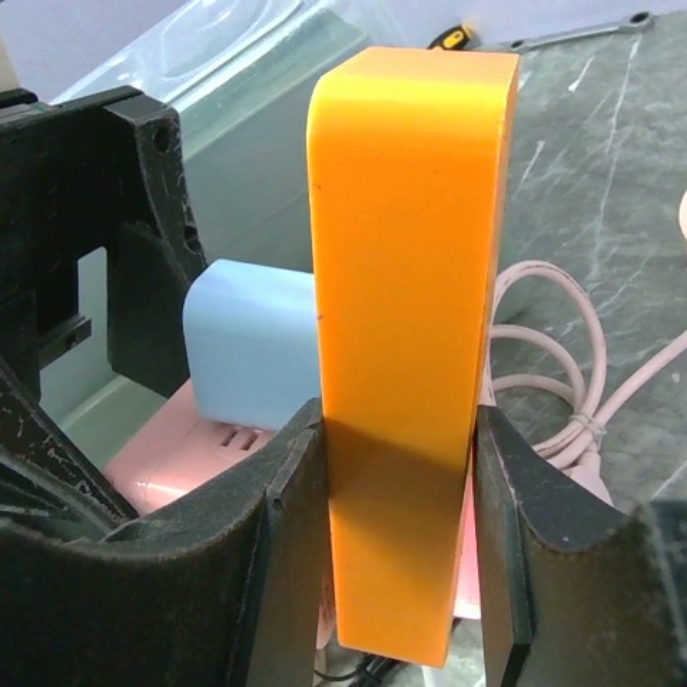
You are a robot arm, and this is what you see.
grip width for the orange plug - 3.1cm.
